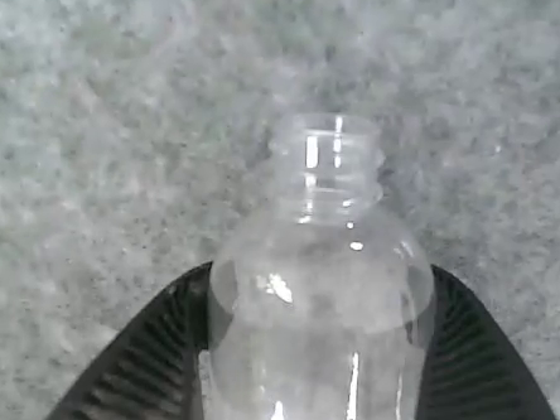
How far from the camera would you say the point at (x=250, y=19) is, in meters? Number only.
0.107
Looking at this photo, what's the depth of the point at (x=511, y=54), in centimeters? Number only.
10.5
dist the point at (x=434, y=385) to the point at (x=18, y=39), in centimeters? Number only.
9.9
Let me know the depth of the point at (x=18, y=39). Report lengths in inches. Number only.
4.5
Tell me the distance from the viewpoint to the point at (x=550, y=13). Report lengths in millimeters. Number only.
101
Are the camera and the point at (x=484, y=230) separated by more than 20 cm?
no
